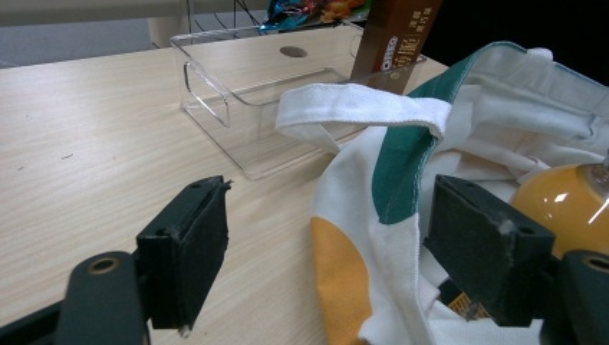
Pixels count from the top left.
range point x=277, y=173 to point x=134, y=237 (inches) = 5.3
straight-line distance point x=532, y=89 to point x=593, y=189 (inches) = 7.7
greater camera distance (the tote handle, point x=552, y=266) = tote handle
